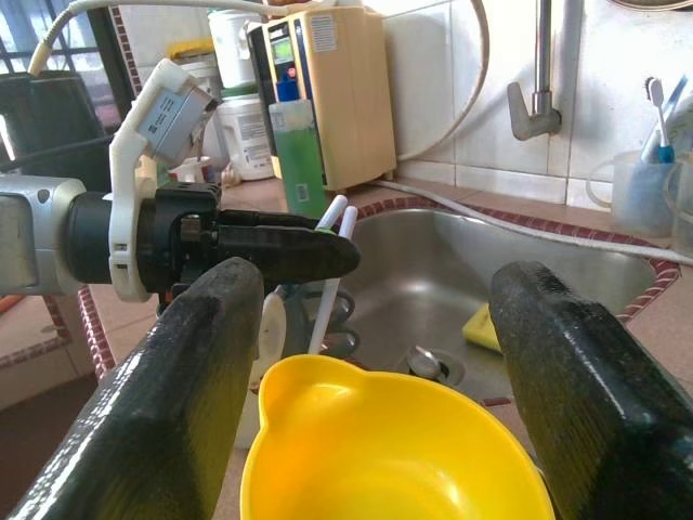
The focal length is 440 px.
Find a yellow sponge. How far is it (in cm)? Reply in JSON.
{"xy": [478, 330], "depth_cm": 57.7}
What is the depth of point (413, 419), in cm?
20.0
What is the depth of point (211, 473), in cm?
7.1
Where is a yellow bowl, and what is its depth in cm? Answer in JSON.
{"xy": [354, 443], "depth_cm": 20.1}
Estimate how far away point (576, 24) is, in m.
0.51
